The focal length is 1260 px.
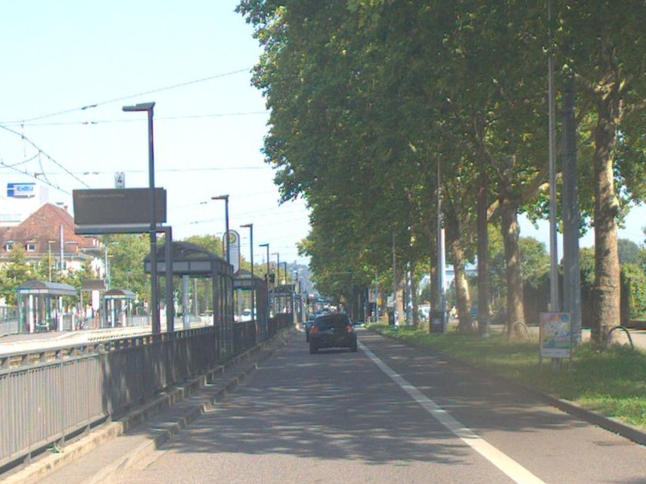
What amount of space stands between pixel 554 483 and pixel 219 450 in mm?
4825

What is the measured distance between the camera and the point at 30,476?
10.5m

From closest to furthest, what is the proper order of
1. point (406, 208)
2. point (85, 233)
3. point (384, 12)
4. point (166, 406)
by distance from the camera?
point (384, 12)
point (166, 406)
point (85, 233)
point (406, 208)

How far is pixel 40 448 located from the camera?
37.6ft

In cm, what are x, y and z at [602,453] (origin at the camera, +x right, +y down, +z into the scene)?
(299, 216, 1330)

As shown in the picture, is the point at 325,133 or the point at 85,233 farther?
the point at 325,133

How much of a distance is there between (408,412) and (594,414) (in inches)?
130

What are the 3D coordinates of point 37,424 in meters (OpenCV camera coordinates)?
(-2.57, 1.57, 11.36)

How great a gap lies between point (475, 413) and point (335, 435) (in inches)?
134

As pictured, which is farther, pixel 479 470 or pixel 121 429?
pixel 121 429

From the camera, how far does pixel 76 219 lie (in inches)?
911

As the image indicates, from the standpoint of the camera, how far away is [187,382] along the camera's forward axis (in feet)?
78.4

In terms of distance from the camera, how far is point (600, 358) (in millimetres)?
29824

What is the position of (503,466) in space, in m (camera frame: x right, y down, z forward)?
(1.80, 2.13, 12.44)

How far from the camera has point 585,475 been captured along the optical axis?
38.5 ft

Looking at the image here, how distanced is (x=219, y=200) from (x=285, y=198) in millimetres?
6236

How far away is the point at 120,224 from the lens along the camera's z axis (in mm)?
23220

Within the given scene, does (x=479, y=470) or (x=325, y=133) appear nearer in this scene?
(x=479, y=470)

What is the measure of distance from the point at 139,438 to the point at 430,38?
1076 cm

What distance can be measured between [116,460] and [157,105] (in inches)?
377

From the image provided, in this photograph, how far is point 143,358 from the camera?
17984 mm

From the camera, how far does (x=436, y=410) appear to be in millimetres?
19373

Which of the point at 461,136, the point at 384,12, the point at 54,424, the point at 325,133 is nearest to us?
the point at 54,424
